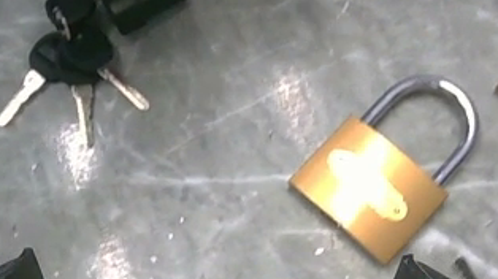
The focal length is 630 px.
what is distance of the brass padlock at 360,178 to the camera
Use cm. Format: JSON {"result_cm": 32.2}
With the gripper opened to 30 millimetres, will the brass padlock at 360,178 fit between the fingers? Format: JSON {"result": false}
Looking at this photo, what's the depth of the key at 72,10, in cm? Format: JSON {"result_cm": 35.5}
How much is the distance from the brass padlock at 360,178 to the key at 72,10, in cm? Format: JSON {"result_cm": 18.8}
